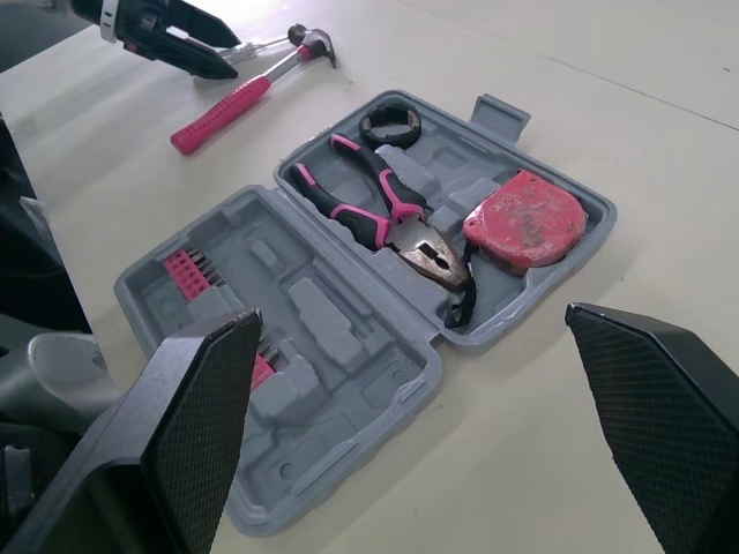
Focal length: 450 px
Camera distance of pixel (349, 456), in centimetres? about 20.2 cm
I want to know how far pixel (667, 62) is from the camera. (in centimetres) about 33.8 cm
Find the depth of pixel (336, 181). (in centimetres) about 32.1 cm
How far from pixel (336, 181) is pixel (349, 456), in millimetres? about 190 mm
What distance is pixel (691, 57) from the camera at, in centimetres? about 33.7 cm
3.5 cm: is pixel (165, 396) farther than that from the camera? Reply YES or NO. YES
